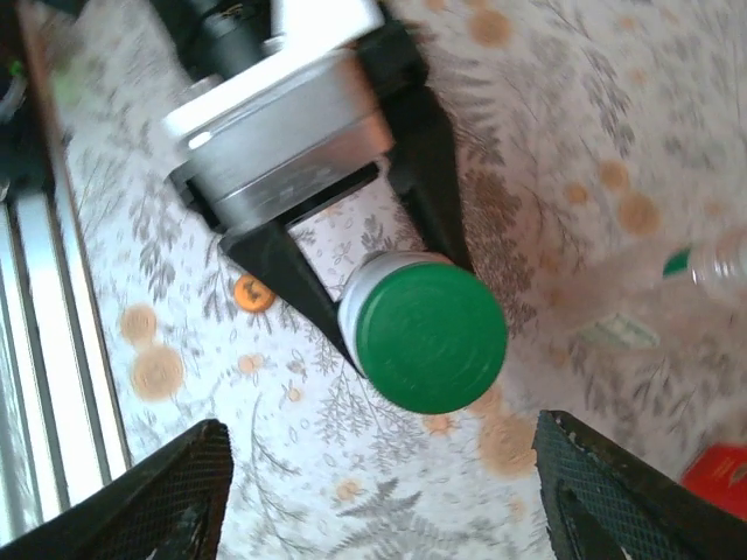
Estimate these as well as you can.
If the green cap at (432, 333) and the white bottle at (662, 294) were swept rightward together in the camera's view, which of the green cap at (432, 333) or the white bottle at (662, 294) would be at the back, liable to be bumped from behind?
A. the white bottle B. the green cap
B.
To tap the white bottle at (662, 294) on the edge nearest to the gripper, which edge should the gripper aim for, left or right as seen by the camera?
A. right B. left
B.
